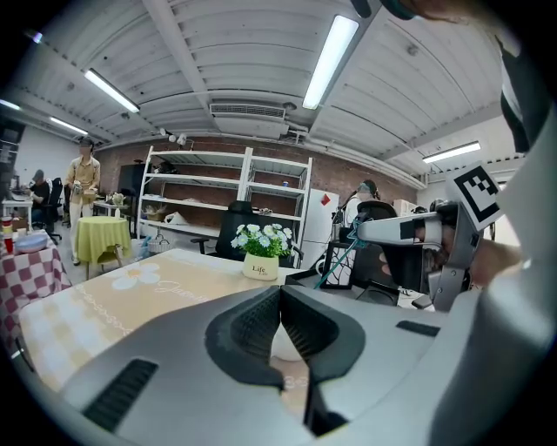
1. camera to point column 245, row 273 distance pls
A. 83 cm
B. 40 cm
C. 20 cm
B
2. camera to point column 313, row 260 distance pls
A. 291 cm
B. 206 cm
B
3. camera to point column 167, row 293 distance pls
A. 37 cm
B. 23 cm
B
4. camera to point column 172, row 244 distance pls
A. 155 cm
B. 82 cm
A
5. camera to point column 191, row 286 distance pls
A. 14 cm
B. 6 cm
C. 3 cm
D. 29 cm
D
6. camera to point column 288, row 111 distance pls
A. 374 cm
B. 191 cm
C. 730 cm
B
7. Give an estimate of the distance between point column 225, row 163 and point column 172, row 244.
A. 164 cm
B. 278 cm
A
